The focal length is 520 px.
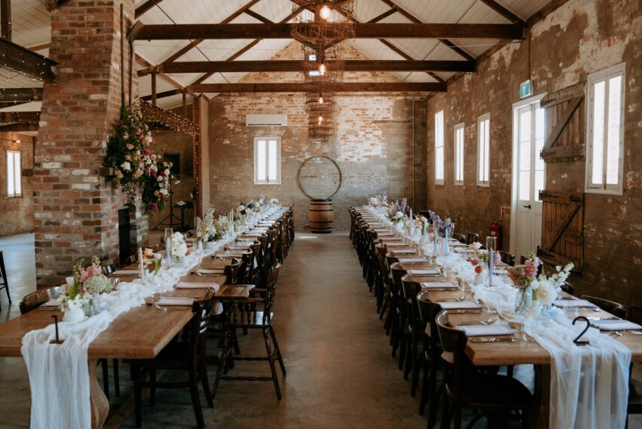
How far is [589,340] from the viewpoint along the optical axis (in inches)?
106

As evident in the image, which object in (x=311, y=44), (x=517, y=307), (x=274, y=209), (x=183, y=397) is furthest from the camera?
(x=274, y=209)

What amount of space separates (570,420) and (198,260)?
373 cm

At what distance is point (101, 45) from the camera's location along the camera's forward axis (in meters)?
6.21

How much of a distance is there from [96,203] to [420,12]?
306 inches

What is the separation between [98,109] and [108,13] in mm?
1225

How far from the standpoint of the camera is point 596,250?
614 cm

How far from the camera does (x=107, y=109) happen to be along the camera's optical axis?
20.1 feet

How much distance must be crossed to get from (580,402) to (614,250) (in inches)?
149

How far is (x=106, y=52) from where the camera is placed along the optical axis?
620 centimetres

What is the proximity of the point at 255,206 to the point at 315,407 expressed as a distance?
7.36 metres

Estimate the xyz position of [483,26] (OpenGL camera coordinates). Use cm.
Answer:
(263, 303, -837)

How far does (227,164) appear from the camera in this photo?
51.4 feet

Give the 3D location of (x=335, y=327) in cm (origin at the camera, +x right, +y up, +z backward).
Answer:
(15, -122, -559)

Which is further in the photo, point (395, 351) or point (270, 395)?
point (395, 351)

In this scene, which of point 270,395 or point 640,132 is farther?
point 640,132

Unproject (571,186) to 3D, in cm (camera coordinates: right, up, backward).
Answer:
(326, 37, -678)

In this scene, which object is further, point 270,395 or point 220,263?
point 220,263

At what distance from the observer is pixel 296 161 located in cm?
1558

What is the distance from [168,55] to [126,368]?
26.8 feet

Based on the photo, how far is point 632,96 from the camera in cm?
542

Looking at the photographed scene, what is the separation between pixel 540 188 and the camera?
7.99 meters

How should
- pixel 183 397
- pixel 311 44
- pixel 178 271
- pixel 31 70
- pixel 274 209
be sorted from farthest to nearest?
pixel 274 209 > pixel 311 44 > pixel 31 70 > pixel 178 271 > pixel 183 397
